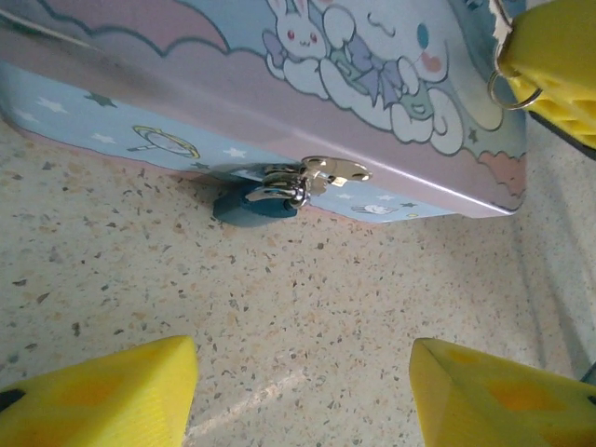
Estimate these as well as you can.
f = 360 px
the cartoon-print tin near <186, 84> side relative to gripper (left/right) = Left.
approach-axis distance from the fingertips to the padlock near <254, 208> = 0.048 metres.
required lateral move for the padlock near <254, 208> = Left.
